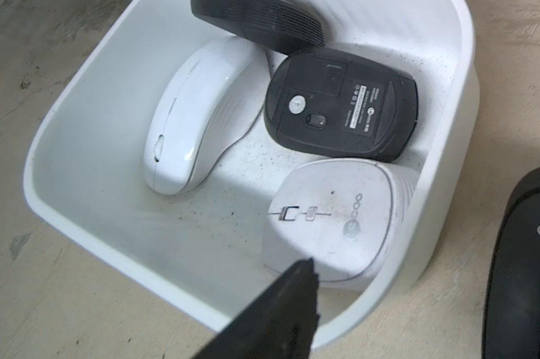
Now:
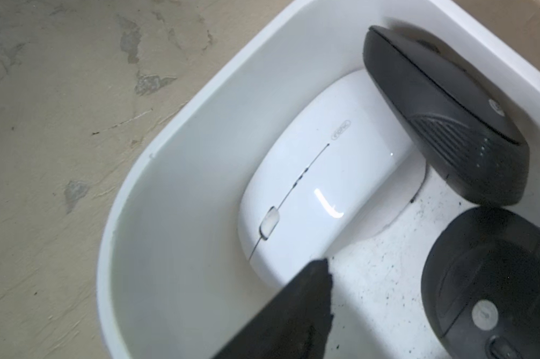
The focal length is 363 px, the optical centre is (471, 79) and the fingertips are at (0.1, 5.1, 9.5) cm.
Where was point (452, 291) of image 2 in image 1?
[274, 102]
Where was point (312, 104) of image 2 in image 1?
[180, 69]
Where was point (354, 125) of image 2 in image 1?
[203, 61]
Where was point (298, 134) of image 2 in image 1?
[171, 88]
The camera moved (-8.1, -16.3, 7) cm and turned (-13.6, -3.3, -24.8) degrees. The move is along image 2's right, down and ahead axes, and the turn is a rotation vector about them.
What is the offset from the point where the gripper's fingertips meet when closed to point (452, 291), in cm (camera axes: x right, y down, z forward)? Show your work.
Same point in image 1: (274, 102)
Lens distortion: small
Without the rotation = (274, 102) rotated by (13.6, 3.3, 24.8) degrees = (320, -64)
Shift in y = -64 − 291 = -355 px
Pixels from centre = -64 − 79 = -143 px
Depth = (focal length × move down − pixels from centre × move ahead) ÷ shift = (363 × (-16.3) − (-143) × 7) ÷ (-355) = (-5916.9 − (-1001)) ÷ (-355) = -4915.9 ÷ (-355) = 13.8 cm
Right of the camera ≈ -0.7 cm
Down from the camera ≈ 7.5 cm
Offset = (right, down, depth) − fingertips = (-0.7, 7.5, 13.8) − (0.1, 5.1, 9.5) = (-0.8, 2.4, 4.3) cm
Would closing now pinch that exact spot? no
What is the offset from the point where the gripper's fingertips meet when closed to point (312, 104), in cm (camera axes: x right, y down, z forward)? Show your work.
Same point in image 1: (180, 69)
Lens distortion: small
Without the rotation = (180, 69) rotated by (13.6, 3.3, 24.8) degrees = (242, -138)
Shift in y = -138 − 104 = -242 px
Pixels from centre = -138 − 79 = -217 px
Depth = (focal length × move down − pixels from centre × move ahead) ÷ shift = (363 × (-16.3) − (-217) × 7) ÷ (-242) = (-5916.9 − (-1519)) ÷ (-242) = -4397.9 ÷ (-242) = 18.2 cm
Right of the camera = (x − centre x) × depth ÷ focal length = (312 − 471) × 18.2 ÷ 363 = -8.0 cm
Down from the camera = (y − centre y) × depth ÷ focal length = (104 − 79) × 18.2 ÷ 363 = 1.3 cm
Offset = (right, down, depth) − fingertips = (-8.0, 1.3, 18.2) − (0.1, 5.1, 9.5) = (-8.1, -3.8, 8.7) cm
Would closing now pinch that exact spot? no
